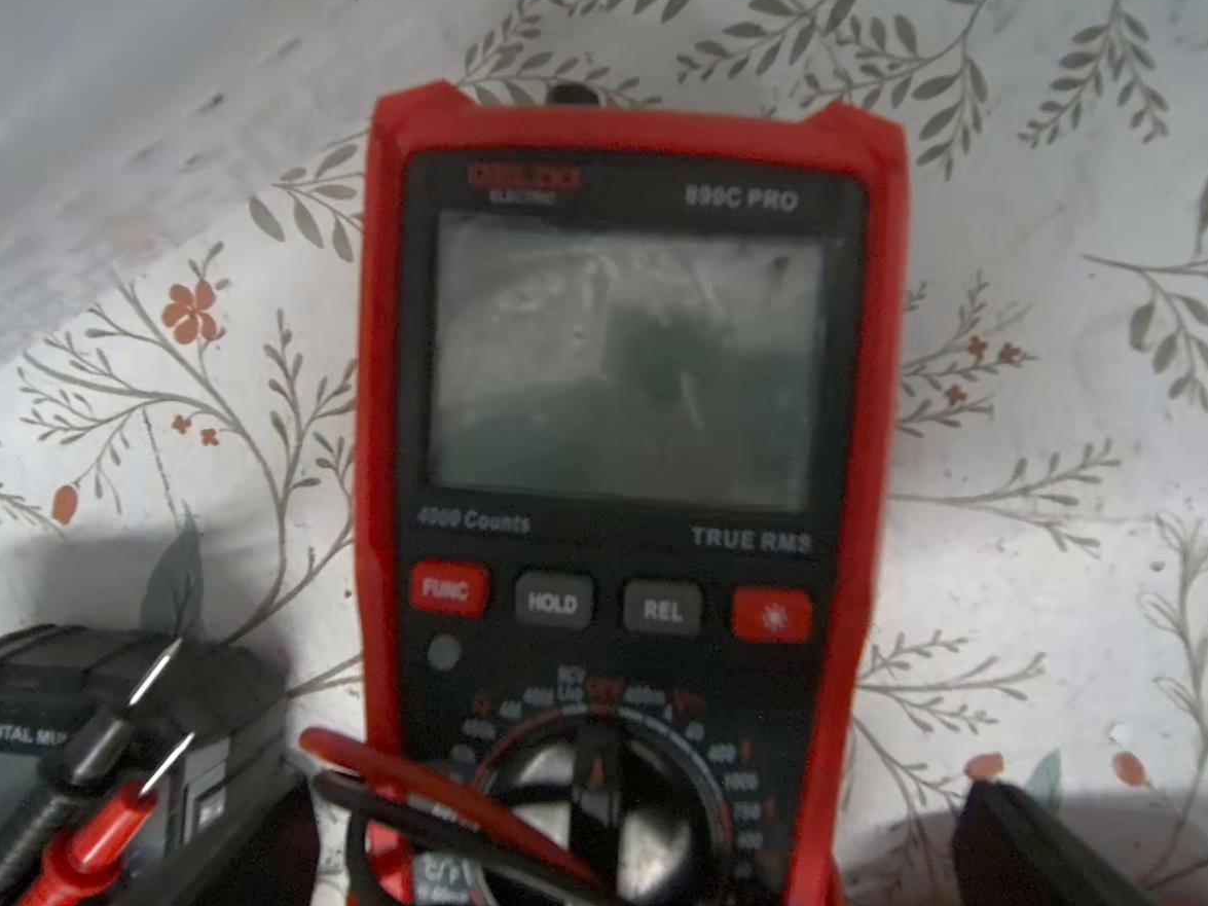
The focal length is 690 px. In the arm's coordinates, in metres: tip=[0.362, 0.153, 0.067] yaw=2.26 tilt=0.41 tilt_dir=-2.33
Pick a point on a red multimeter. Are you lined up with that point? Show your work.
Red multimeter: at (626, 463)
Where the gripper would land: (651, 796)
Offset right in the image ≈ -0.004 m
Offset up in the image ≈ 0.046 m
Image right, in the arm's axes = (cos(yaw), sin(yaw)) = (cos(2.26), sin(2.26)) = (-0.636, 0.772)
Image up, in the arm's axes = (-sin(yaw), cos(yaw)) = (-0.772, -0.636)
Move = offset right · image right + offset up · image up = -0.004 · (-0.636, 0.772) + 0.046 · (-0.772, -0.636) = (-0.033, -0.032) m
Goal = tip + move = (0.362, 0.153) + (-0.033, -0.032) = (0.329, 0.121) m
Distance to move = √((-0.033)² + (-0.032)²) = 0.046 m
Lined up (within 0.02 m)? 0.046 ≥ 0.02, so no
